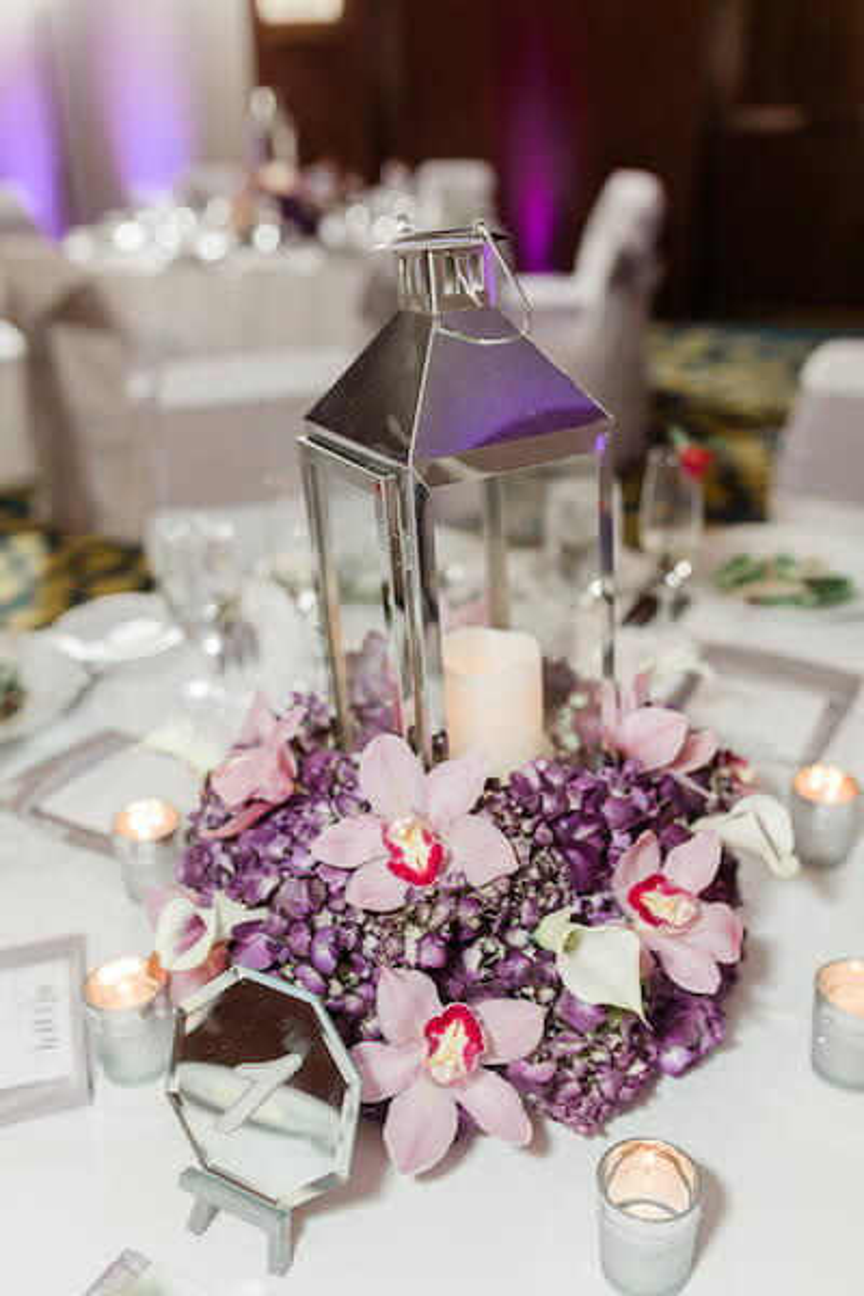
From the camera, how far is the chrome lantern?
1.084m
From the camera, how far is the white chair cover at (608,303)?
3.762m
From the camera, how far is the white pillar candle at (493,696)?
1.166m
